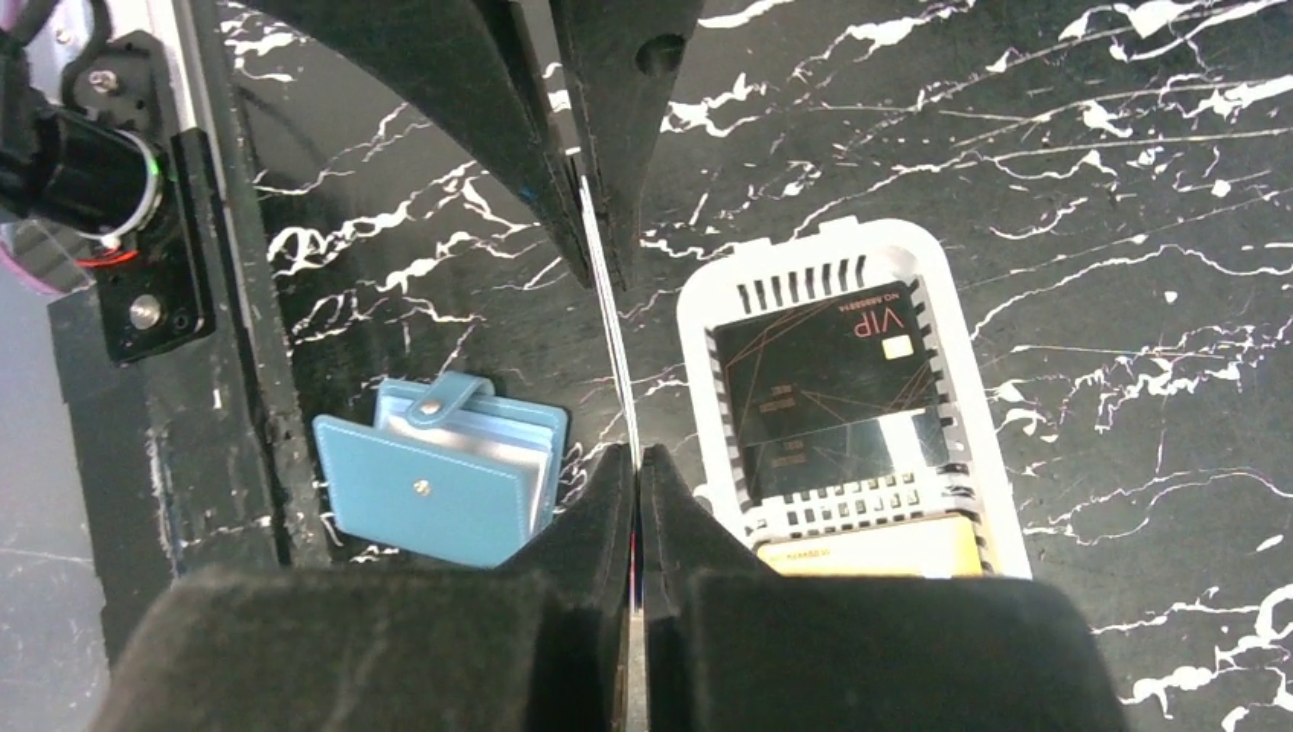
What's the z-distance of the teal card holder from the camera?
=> 28.6 centimetres
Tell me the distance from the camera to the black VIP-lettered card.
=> 28.6 centimetres
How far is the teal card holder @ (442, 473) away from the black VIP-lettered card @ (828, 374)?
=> 17.2 centimetres
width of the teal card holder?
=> 11.1 centimetres
